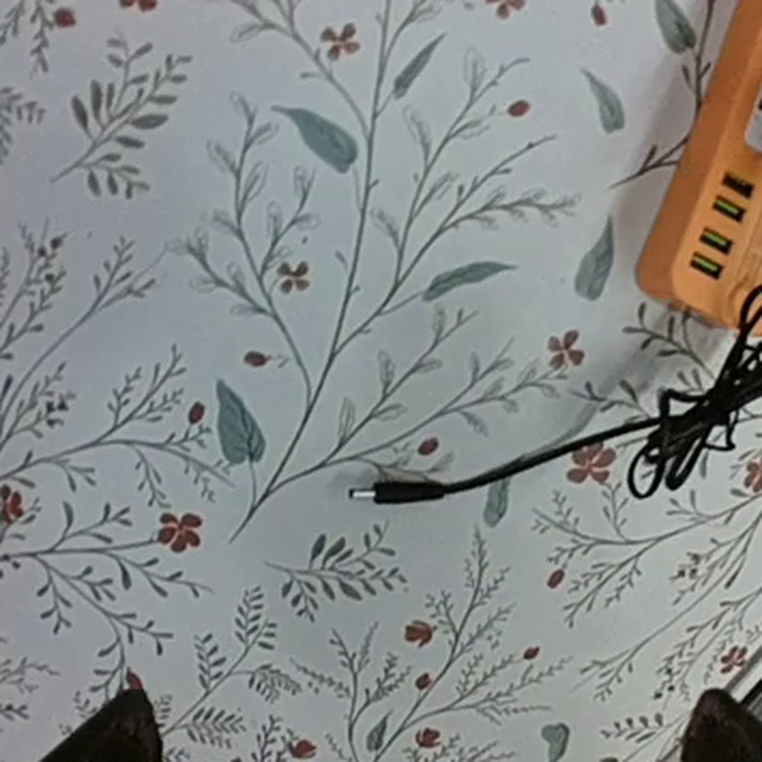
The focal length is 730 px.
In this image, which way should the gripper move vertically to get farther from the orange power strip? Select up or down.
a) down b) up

a) down

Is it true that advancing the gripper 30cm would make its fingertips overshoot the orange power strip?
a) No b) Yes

b) Yes

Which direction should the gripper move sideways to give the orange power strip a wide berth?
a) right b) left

b) left

